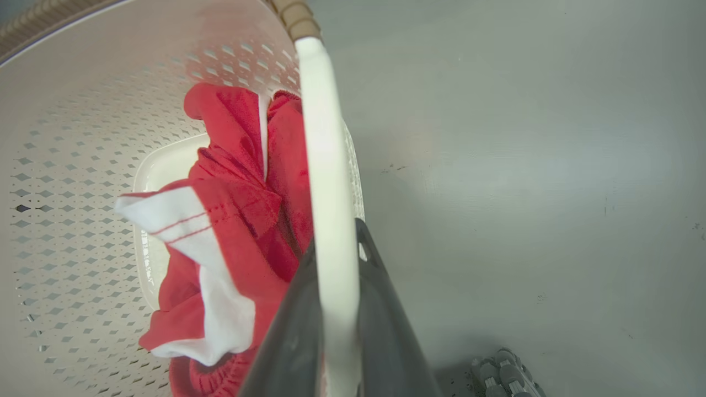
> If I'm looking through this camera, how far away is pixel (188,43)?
Around 15.0 centimetres
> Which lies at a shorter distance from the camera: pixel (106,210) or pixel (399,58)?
Pixel (106,210)
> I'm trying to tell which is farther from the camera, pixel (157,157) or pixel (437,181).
Pixel (437,181)
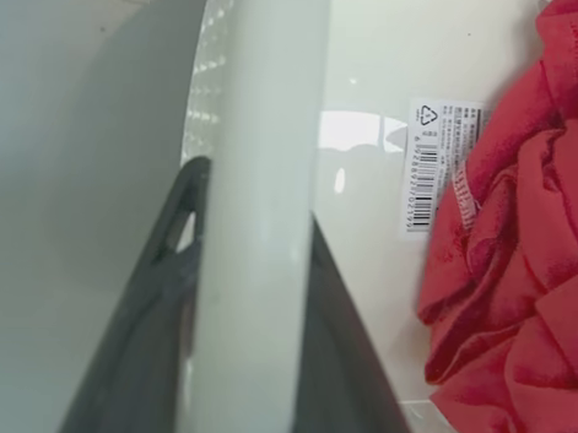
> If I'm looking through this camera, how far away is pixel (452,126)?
Around 24.2 centimetres
